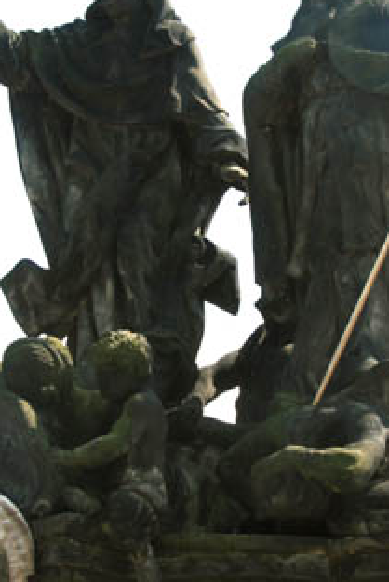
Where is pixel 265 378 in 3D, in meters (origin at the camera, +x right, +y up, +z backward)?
(0.35, -0.43, -11.44)

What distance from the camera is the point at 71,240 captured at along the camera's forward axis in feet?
37.9

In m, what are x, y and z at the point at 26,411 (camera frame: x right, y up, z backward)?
(-0.70, -0.51, -9.81)

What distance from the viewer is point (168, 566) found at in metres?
9.72

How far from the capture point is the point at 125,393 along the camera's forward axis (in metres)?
9.96

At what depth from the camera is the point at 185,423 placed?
1054 cm

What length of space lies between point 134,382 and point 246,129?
79.8 inches

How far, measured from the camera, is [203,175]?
11.7 metres

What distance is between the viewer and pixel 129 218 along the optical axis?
1162 centimetres

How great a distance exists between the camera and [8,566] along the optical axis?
31.1ft

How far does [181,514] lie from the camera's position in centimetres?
1012

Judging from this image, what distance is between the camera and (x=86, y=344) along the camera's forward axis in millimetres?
11507

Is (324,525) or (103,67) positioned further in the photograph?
(103,67)

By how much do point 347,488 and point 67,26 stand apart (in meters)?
3.38

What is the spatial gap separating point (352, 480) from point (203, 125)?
8.63 feet

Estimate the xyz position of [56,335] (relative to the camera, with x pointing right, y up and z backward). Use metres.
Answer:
(-0.69, -0.22, -11.72)

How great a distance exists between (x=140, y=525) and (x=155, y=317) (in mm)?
2178

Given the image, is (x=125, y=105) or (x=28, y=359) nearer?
(x=28, y=359)

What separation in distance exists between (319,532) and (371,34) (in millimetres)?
2634

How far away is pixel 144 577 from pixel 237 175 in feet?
8.77

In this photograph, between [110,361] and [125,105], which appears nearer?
[110,361]
